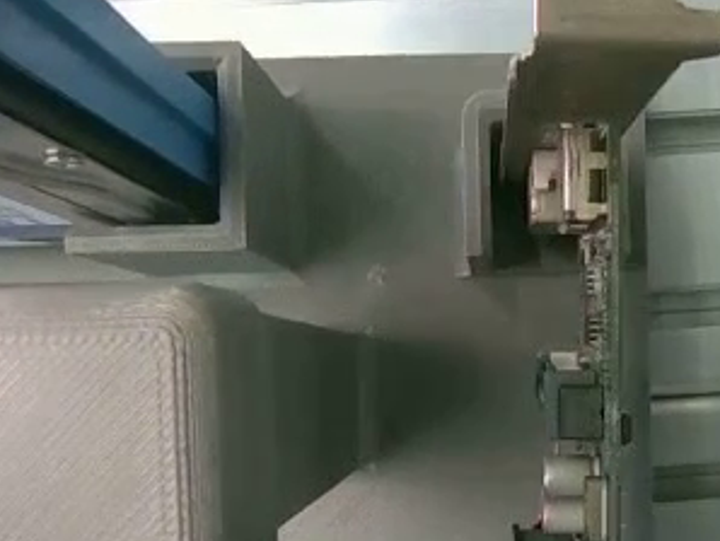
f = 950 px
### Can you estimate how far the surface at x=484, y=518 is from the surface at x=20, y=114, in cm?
13.1 centimeters

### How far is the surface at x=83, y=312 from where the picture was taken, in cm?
7.6 centimeters

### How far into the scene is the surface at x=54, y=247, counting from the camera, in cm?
22.0 centimeters

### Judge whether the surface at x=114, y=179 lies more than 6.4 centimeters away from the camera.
yes

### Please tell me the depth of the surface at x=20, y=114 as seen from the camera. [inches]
4.8 inches

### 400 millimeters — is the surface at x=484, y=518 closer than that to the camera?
yes

